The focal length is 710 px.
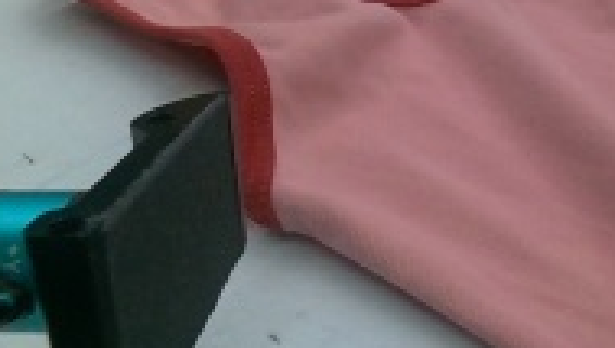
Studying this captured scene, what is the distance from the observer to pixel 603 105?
7.98 inches

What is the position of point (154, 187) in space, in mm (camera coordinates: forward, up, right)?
(83, -1, -16)

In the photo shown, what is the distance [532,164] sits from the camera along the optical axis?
0.187 m

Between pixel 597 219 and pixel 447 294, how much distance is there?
0.151ft

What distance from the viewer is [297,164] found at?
0.633 ft

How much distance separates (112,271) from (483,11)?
0.201 meters

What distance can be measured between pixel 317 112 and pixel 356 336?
0.257ft

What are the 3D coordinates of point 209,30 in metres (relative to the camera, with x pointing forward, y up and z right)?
(0.211, 0.042, -0.027)

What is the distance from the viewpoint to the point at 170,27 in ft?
0.729

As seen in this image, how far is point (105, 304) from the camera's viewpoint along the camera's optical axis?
0.074 m

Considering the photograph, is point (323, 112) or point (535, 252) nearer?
point (535, 252)

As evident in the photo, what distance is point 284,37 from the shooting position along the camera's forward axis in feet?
0.736

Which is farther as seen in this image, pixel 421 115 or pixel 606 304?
pixel 421 115

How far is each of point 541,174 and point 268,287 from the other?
78 mm

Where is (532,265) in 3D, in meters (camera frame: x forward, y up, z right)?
(0.161, -0.022, 0.052)

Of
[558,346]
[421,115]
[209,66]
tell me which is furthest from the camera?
[209,66]

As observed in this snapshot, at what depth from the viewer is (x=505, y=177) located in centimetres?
18.3

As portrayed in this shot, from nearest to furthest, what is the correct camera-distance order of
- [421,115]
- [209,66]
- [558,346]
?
[558,346], [421,115], [209,66]

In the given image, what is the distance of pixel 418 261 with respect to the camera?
0.538 feet

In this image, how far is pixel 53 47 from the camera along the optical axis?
24.2cm

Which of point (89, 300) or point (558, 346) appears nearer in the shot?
point (89, 300)

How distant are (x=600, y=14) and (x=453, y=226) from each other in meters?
0.126

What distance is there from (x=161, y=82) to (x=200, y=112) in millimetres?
130
